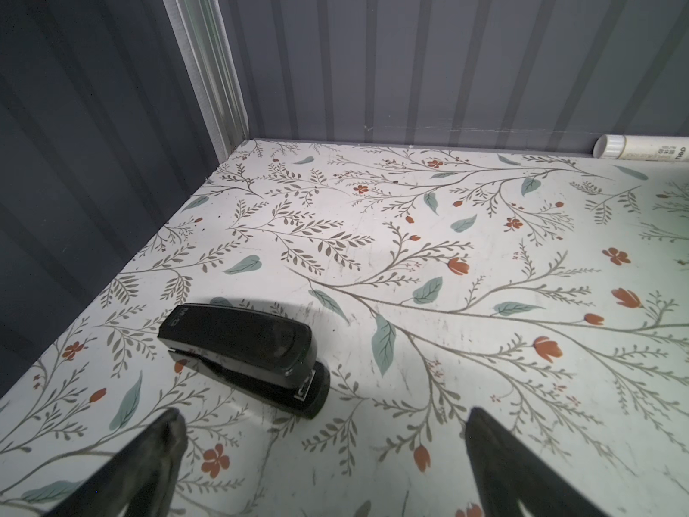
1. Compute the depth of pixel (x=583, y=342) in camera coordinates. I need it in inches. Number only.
7.5
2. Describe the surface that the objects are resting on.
It is a white surface printed with leafy branches and small orange-red flowers.
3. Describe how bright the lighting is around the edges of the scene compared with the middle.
Dimmer at the edges, brighter in the middle.
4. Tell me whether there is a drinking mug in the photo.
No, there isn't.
